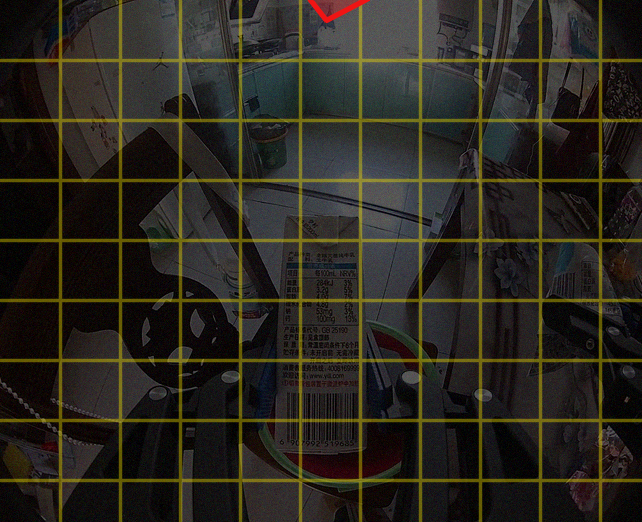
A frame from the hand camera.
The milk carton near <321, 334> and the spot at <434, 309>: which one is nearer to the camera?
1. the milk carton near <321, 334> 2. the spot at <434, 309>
1.
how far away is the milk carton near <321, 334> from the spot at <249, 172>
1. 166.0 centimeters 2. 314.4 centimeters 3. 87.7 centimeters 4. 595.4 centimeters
1.
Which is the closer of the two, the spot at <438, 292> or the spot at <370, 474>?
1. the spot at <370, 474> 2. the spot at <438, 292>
1.
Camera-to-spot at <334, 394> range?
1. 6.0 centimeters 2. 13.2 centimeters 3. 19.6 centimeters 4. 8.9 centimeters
4.
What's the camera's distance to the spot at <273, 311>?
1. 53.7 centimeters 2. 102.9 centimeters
1.
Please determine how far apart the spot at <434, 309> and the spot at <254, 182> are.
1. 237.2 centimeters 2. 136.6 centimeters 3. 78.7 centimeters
2.
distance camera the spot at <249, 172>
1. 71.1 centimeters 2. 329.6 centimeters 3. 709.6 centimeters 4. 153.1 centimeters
4.
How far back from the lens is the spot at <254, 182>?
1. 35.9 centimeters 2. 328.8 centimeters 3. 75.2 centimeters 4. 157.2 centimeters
4.
